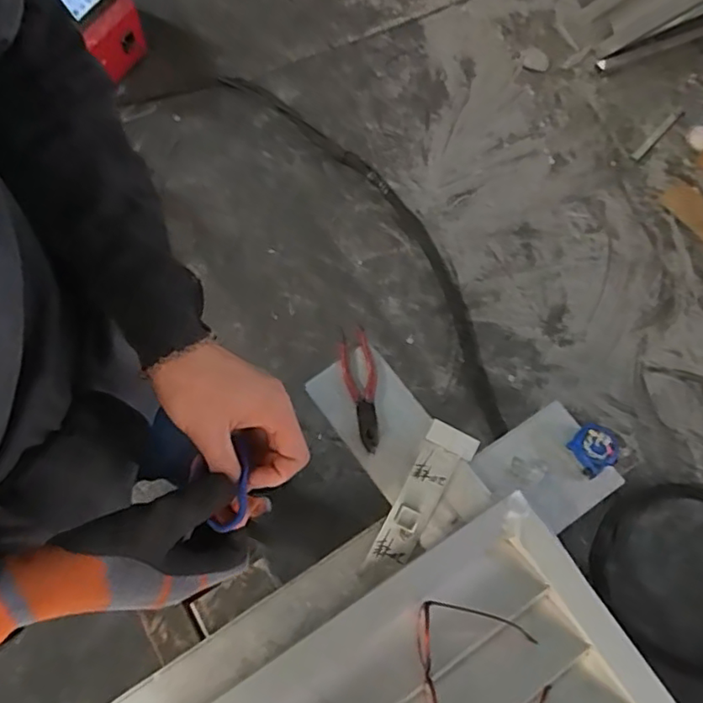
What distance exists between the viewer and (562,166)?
1.79m

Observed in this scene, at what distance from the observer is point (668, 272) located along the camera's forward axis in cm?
163.1

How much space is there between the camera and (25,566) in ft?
1.18

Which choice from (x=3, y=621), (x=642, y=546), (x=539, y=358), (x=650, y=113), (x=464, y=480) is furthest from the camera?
(x=650, y=113)

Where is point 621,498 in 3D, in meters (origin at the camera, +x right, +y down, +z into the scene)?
(0.656, 0.359, 1.370)

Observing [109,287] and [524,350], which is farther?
[524,350]

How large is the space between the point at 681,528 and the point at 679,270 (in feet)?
2.39

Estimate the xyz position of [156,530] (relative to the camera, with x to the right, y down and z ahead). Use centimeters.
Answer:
(-13.3, 12.3, 39.0)

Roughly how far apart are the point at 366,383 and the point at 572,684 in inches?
17.87

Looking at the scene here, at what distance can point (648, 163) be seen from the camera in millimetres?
1782

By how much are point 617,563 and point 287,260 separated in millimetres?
1141

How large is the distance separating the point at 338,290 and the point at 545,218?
0.65m

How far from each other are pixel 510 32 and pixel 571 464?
169.1cm

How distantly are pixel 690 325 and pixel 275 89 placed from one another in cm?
141.9

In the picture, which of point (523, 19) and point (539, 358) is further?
point (523, 19)

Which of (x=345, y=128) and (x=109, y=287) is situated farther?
(x=345, y=128)

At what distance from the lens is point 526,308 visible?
5.239 ft

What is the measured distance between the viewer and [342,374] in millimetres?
809

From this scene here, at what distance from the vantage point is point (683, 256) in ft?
5.43

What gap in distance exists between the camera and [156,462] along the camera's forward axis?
0.63m

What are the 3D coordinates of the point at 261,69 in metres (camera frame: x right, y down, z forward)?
(-0.288, -0.899, 1.890)

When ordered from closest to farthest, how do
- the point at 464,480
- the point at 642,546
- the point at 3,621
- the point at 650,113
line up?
the point at 3,621, the point at 464,480, the point at 642,546, the point at 650,113

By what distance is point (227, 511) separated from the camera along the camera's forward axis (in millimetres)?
418
